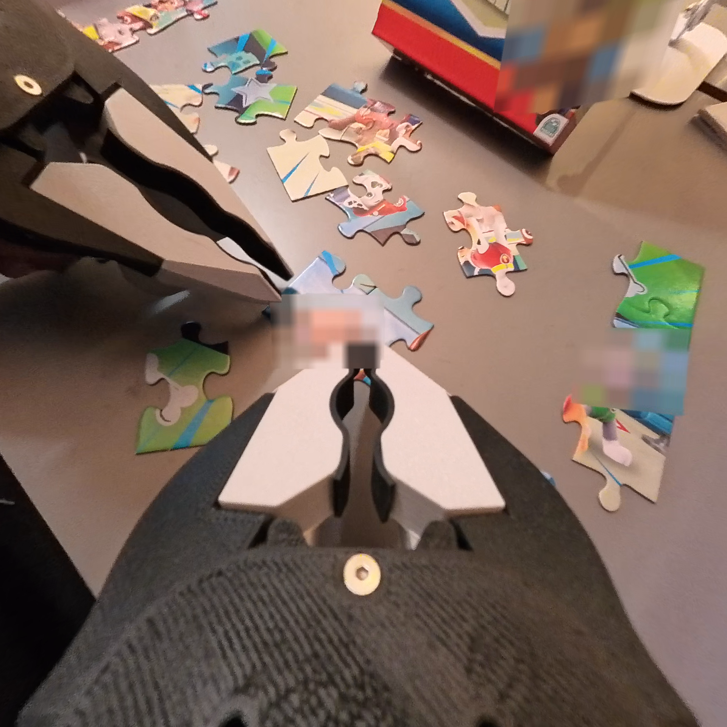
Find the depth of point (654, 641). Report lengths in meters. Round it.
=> 0.14 meters
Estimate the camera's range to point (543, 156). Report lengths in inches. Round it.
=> 10 inches
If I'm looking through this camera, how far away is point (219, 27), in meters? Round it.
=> 0.29 meters
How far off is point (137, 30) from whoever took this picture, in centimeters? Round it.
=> 28 centimeters
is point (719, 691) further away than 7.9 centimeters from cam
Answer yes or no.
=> yes
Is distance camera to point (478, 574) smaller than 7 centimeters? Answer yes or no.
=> yes
